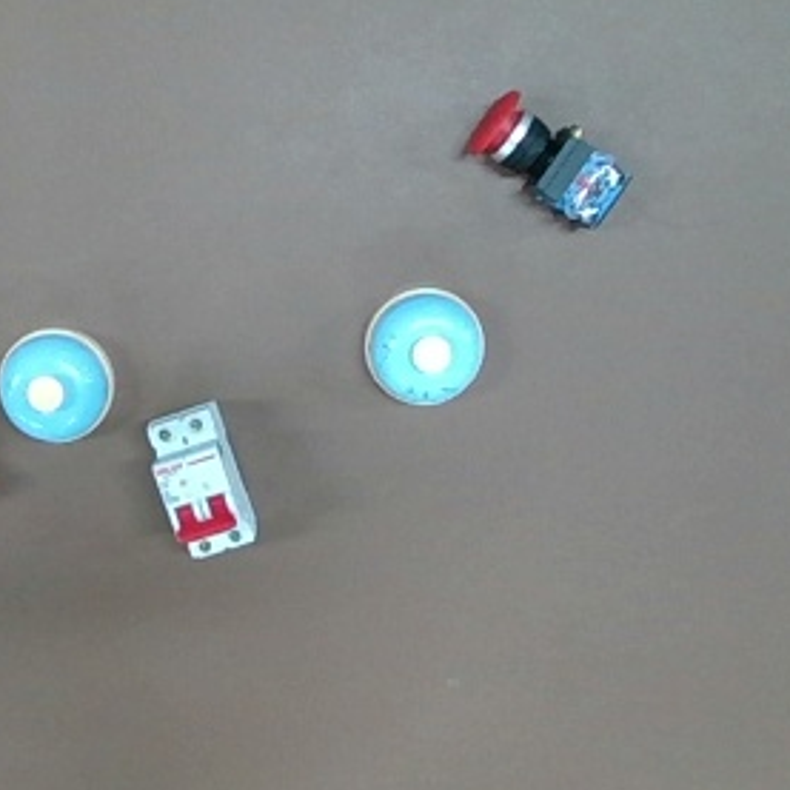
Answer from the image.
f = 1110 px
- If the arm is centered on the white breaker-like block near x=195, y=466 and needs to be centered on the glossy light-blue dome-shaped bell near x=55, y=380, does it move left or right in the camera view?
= left
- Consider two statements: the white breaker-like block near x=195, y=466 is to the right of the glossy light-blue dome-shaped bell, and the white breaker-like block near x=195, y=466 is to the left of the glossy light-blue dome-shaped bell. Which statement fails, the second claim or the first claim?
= the second claim
